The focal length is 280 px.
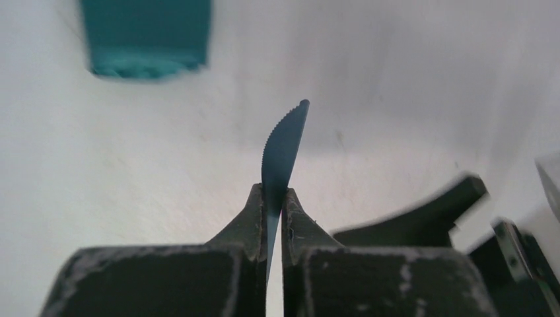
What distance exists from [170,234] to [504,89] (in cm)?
52.0

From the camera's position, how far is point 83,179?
0.781 ft

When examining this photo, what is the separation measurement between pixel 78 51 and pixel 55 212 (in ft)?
0.439

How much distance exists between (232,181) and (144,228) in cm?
9.4

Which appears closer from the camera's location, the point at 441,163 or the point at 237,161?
the point at 237,161

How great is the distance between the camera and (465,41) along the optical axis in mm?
375

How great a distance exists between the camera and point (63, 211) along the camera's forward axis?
0.238 m

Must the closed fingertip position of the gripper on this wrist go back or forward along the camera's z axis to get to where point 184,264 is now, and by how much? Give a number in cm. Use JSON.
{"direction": "back", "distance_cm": 11.7}

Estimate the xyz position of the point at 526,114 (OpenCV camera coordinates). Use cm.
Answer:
(42.0, -7.7, 48.1)

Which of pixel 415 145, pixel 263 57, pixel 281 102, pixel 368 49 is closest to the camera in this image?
pixel 263 57

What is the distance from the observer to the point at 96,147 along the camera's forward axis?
9.26 inches

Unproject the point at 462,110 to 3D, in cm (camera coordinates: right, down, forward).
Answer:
(26.5, -7.2, 41.1)

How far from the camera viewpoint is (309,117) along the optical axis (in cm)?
31.0

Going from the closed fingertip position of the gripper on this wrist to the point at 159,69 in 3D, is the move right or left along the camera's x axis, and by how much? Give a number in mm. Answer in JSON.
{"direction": "left", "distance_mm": 95}

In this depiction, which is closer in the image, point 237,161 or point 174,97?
point 174,97

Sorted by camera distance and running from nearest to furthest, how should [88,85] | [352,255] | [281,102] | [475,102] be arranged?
1. [352,255]
2. [88,85]
3. [281,102]
4. [475,102]

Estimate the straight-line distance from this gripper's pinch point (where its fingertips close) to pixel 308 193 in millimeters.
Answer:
193

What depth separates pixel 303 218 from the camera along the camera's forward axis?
0.098m

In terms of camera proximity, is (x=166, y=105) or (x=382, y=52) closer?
(x=166, y=105)

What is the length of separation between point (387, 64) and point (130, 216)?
0.322 m

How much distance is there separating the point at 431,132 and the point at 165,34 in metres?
0.355

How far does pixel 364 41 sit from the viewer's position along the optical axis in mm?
313

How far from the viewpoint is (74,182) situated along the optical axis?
0.773 feet

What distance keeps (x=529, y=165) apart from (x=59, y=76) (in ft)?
2.350

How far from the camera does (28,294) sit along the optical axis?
246 mm

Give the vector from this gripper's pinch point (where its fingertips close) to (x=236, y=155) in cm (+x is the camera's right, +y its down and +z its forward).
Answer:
(-4.4, -2.2, 13.9)

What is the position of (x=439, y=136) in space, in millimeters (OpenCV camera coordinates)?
(228, -34, 406)
